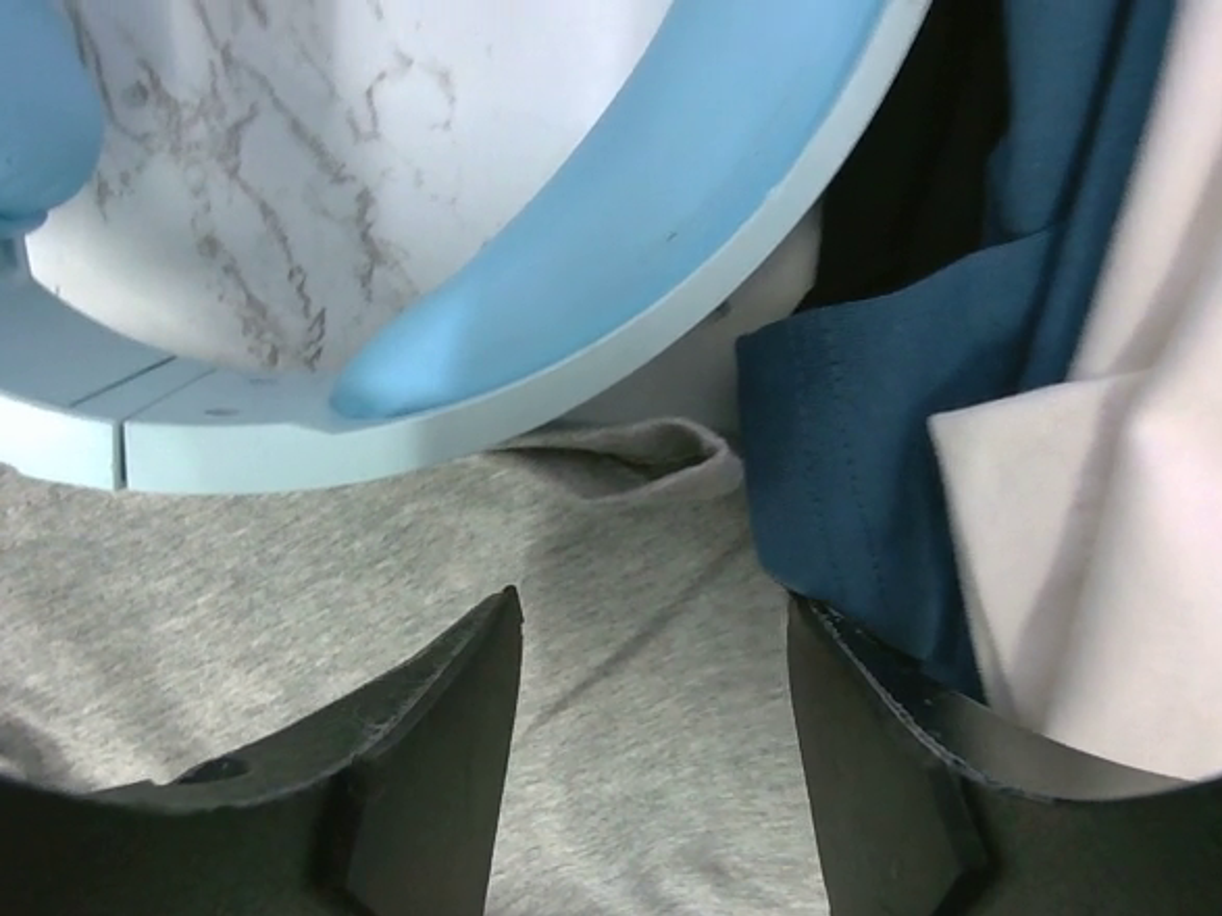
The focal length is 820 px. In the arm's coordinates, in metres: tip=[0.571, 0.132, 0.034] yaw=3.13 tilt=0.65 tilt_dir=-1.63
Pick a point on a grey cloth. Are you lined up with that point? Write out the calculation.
Grey cloth: pixel (173, 629)
Where the gripper would land, going straight down: (649, 588)
Gap right in the image: about -0.096 m
Gap up in the image: about -0.008 m
Image right, in the arm's axes = (cos(yaw), sin(yaw)) = (cos(3.13), sin(3.13)) = (-1.000, 0.012)
Image up, in the arm's axes = (-sin(yaw), cos(yaw)) = (-0.012, -1.000)
Move = gap right * image right + gap up * image up = -0.096 * (-1.000, 0.012) + (-0.008) * (-0.012, -1.000) = (0.096, 0.007) m
Target = tip + move = (0.571, 0.132) + (0.096, 0.007) = (0.667, 0.139) m
Length of the move = sqrt(0.096^2 + 0.007^2) = 0.096 m
Lined up (within 0.02 m)? 0.096 >= 0.02, so no
